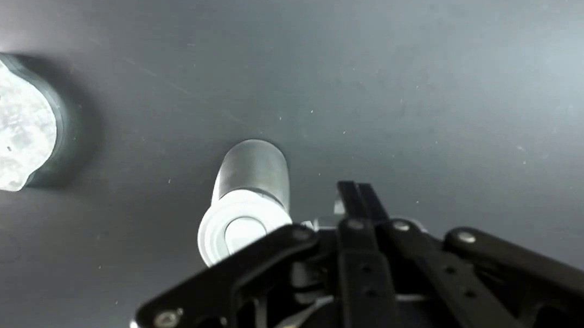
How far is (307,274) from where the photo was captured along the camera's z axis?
0.122 metres

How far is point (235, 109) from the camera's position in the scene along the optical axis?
0.565 m

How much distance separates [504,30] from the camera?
557 mm

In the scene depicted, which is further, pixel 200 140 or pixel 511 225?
pixel 511 225

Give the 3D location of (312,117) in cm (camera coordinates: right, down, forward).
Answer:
(2.9, -6.8, 57.4)

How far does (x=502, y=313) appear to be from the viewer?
8.1 cm

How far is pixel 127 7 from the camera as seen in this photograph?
1.716ft

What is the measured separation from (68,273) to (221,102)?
36.4 cm

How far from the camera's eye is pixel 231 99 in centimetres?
56.2

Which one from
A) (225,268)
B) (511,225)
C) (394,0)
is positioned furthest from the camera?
(511,225)

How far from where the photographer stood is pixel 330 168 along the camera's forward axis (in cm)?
59.6

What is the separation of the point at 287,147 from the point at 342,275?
19.35 inches

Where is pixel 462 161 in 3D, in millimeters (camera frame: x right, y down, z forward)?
(257, -4, 604)

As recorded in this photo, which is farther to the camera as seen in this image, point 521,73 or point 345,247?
point 521,73

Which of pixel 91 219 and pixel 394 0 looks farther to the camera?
pixel 91 219

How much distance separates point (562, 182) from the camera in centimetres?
62.2

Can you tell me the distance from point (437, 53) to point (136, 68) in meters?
0.417

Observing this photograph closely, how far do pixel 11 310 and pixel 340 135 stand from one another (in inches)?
23.15

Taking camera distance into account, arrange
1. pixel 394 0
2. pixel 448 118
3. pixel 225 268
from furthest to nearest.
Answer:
pixel 448 118 → pixel 394 0 → pixel 225 268

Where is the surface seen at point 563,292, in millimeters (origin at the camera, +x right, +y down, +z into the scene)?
(67, 32, 99)

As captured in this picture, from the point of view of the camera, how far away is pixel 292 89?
0.563 metres

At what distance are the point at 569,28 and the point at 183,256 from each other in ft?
2.137

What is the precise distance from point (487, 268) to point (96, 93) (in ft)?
1.837
